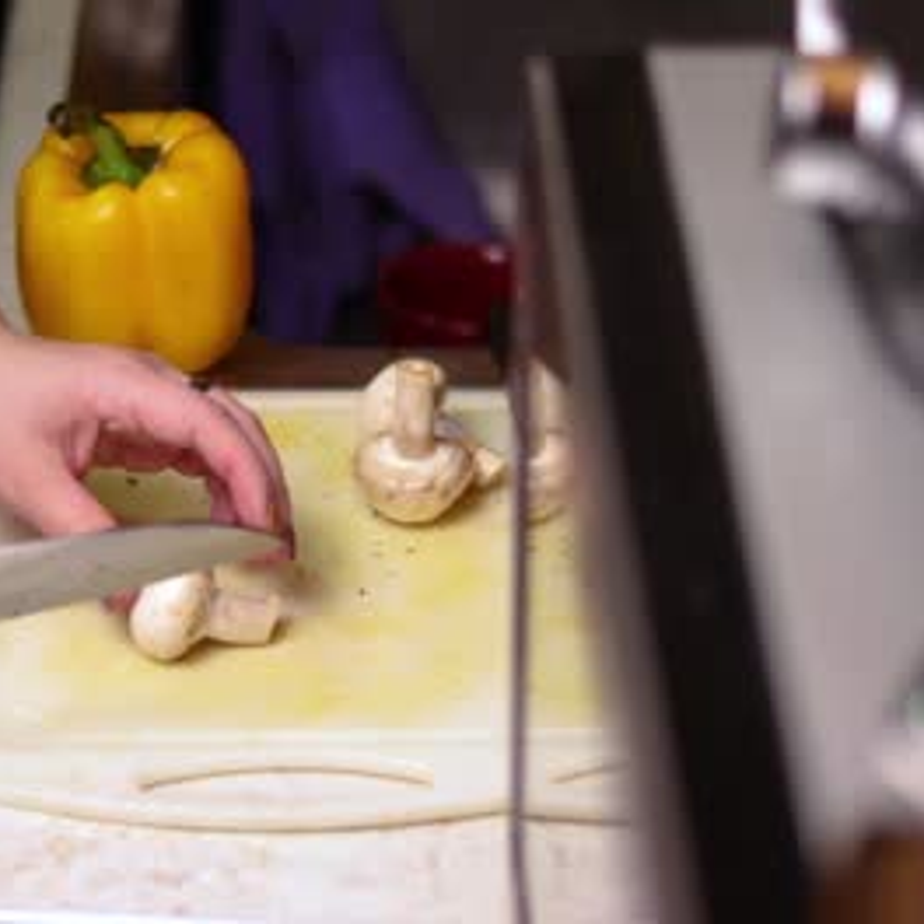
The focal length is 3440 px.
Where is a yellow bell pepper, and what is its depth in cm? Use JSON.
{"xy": [138, 232], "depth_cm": 130.6}
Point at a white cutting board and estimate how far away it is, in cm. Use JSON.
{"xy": [320, 684], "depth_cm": 116.3}
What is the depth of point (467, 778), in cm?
112.4
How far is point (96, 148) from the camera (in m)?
1.328
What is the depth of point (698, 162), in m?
0.844
